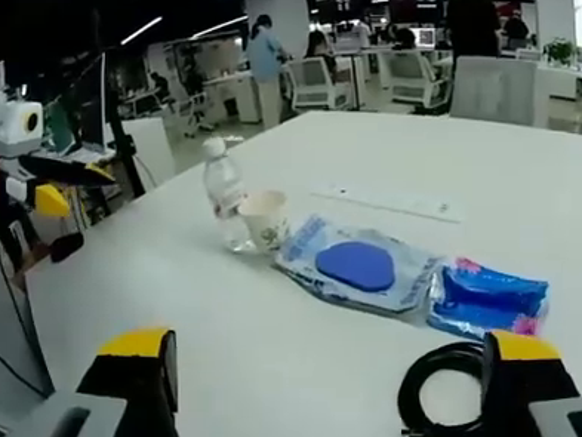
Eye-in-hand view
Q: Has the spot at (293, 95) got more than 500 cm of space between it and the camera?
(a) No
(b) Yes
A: a
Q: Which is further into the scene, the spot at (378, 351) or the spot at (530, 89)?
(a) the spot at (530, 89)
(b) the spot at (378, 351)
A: a
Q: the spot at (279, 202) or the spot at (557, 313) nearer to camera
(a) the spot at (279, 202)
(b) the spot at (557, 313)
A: b
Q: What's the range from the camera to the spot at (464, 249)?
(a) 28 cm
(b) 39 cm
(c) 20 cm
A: b
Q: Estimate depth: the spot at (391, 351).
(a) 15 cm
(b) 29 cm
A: b
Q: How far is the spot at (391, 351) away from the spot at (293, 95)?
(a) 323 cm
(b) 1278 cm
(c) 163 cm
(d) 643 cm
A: a
